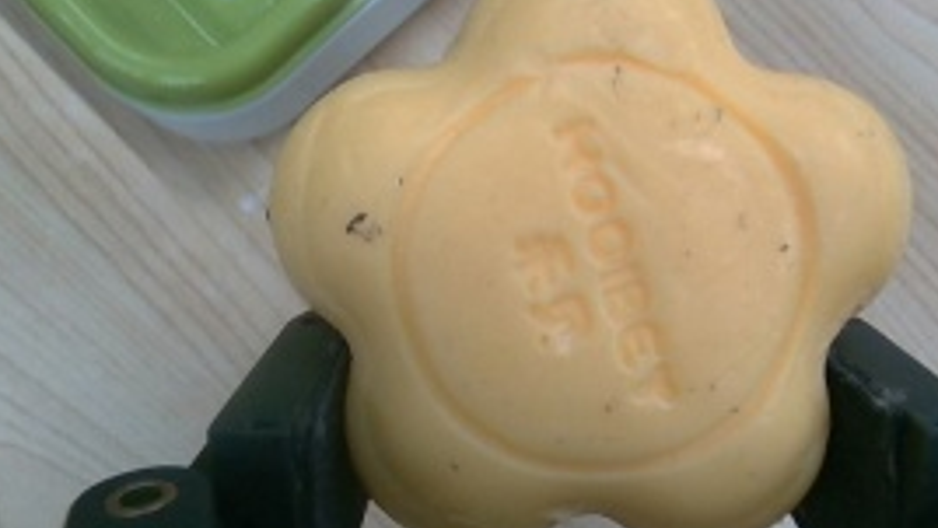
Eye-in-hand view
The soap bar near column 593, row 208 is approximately 5.9 centimeters in width.
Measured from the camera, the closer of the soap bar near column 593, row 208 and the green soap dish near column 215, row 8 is the soap bar.
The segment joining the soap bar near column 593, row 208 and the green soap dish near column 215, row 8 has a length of 11.3 centimeters.
